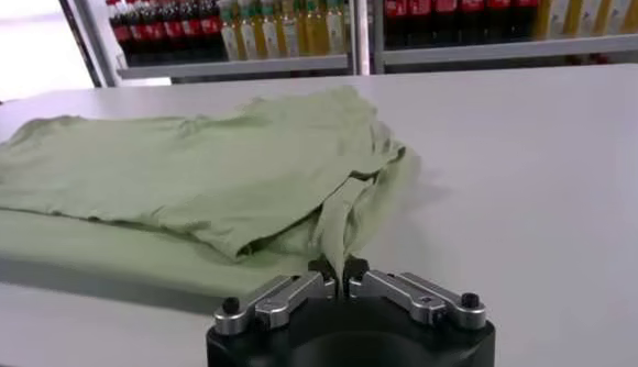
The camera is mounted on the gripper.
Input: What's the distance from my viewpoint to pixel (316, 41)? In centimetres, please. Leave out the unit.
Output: 117.3
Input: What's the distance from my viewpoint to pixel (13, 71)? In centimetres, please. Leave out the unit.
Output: 237.3
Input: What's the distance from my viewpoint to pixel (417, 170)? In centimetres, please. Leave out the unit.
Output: 35.7
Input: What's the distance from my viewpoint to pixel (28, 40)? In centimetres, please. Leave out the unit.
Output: 222.9
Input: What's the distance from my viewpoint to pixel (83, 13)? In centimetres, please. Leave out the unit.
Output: 200.3
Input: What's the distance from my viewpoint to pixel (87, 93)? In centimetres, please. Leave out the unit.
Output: 78.3
